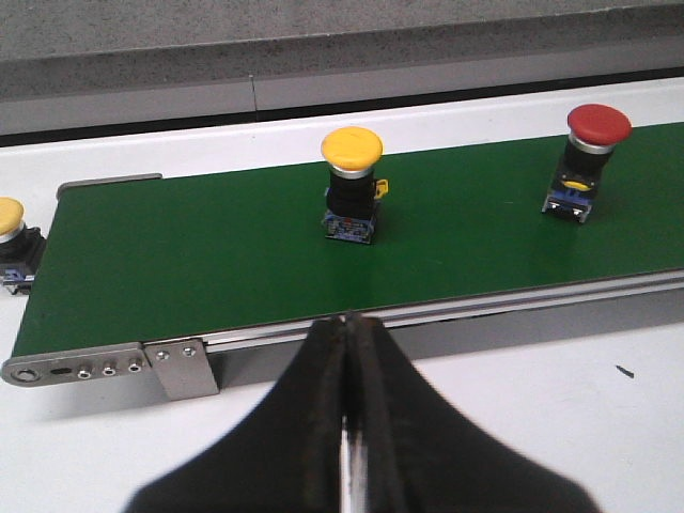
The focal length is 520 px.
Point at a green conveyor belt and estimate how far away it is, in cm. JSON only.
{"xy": [176, 257], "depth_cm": 35.6}
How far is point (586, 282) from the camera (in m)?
0.337
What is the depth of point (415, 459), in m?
0.064
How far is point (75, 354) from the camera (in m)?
0.303
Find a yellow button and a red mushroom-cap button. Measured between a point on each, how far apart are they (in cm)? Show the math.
Yellow button: at (353, 149), depth ≈ 31.5 cm
Red mushroom-cap button: at (600, 125), depth ≈ 32.7 cm
Gap across the image ≈ 15.4 cm
Depth gap = 32.7 - 31.5 = 1.2 cm
Straight-line distance = √(gap across the image² + depth gap²) = √(15.4² + 1.2²) = 15.4 cm
